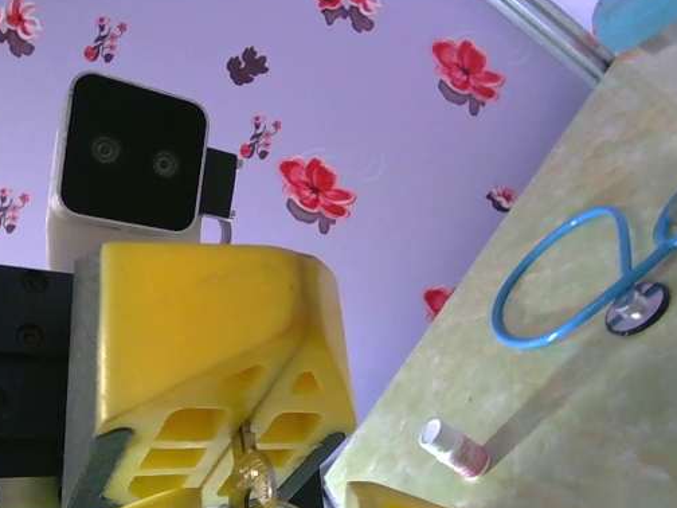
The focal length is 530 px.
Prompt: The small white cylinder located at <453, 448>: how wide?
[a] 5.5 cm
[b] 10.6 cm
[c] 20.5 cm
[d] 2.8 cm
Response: [d]

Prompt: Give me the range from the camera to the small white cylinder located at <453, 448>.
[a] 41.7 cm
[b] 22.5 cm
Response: [a]

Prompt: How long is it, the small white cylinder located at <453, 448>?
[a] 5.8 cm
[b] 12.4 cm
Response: [a]

